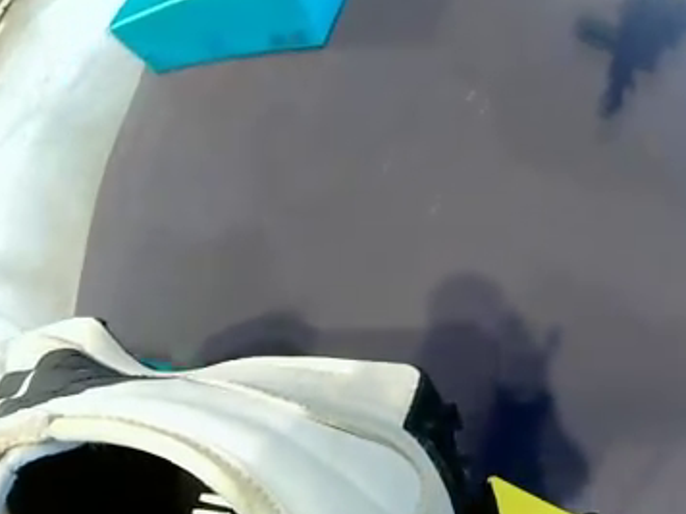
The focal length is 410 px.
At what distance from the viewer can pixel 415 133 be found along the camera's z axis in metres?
0.42

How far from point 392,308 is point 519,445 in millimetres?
179

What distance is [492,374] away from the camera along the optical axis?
34.4 cm

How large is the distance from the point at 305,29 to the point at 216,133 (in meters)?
0.17

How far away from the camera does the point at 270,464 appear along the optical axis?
0.202 feet

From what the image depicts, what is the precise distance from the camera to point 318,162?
1.449 ft

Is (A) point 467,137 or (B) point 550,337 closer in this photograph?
(B) point 550,337

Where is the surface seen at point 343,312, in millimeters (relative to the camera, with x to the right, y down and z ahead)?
(1, 54, 396)

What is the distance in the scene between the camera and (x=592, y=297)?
33.2 cm

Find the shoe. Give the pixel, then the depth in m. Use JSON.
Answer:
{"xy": [295, 470], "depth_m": 0.061}

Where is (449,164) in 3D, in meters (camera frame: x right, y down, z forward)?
(0.105, -0.097, 0.400)

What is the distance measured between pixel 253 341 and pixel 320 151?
0.706 feet

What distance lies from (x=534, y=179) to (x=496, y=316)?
0.15 meters

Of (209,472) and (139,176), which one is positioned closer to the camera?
(209,472)

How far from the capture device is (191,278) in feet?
1.50

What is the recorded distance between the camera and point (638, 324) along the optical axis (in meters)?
0.31

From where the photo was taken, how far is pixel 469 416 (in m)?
0.34

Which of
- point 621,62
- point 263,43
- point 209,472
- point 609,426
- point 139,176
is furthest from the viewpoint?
point 139,176
